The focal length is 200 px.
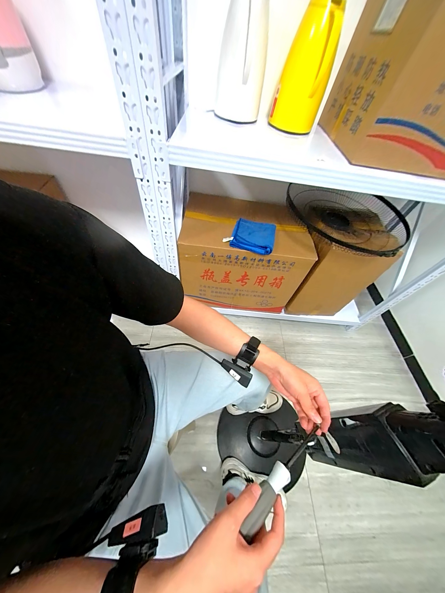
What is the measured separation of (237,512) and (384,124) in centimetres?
81.8

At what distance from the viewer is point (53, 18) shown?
2.184 feet

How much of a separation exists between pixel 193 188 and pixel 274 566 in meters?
1.664

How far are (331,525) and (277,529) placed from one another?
37.39 inches

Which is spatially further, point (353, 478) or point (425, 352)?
point (425, 352)

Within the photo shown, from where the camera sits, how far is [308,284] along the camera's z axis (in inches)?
37.91

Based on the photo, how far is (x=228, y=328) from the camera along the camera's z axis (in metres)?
0.407

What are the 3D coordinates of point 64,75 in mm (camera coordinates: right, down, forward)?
(-600, -838, 747)

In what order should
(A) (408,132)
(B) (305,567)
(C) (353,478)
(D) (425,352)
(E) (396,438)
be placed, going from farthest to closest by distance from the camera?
1. (D) (425,352)
2. (C) (353,478)
3. (B) (305,567)
4. (A) (408,132)
5. (E) (396,438)

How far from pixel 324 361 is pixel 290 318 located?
337 millimetres

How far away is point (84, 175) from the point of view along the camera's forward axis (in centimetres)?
60.2

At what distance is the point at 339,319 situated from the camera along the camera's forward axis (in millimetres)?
1238

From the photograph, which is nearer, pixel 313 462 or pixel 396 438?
pixel 396 438

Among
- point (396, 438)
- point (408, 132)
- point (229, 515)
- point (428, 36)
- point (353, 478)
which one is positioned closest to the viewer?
point (229, 515)

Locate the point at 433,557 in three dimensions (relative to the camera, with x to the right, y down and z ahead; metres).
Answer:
(0.866, 1.071, 0.809)

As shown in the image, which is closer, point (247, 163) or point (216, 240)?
point (247, 163)

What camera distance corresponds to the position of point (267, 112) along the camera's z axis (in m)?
0.798

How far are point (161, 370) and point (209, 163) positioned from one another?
572 millimetres

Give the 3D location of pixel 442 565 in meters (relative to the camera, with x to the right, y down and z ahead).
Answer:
(0.893, 1.092, 0.801)

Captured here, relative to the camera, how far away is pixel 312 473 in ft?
2.918

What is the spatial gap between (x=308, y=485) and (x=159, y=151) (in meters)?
1.383

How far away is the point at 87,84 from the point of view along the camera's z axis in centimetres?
75.5

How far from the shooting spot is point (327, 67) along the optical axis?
1.718 feet
